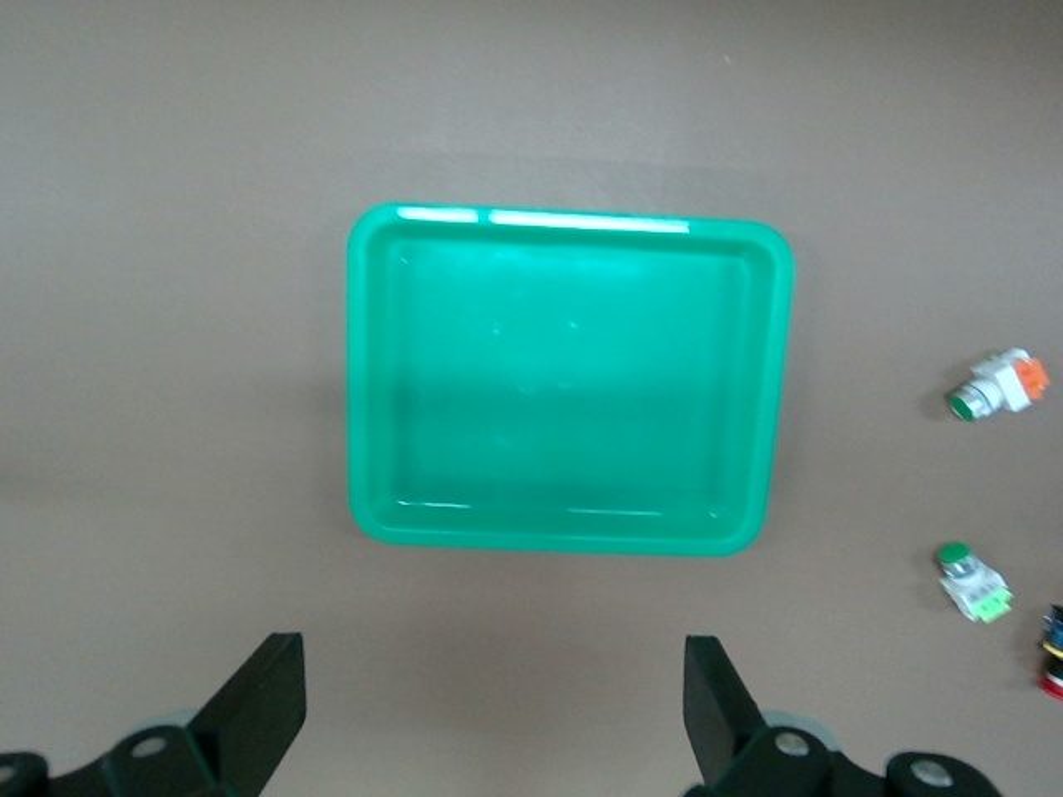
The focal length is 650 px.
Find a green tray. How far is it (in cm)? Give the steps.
Position in the image: (565, 384)
Endpoints: (345, 371), (780, 390)
Apparent span = sqrt((780 - 345)^2 + (390 - 371)^2) = 435 px
True span ≈ 33.3 cm
Depth = focal length * true span / apparent span = 650 * 33.3 / 435 = 49.8 cm
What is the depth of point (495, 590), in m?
0.556
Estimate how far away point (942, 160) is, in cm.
49.4
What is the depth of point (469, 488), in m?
0.538
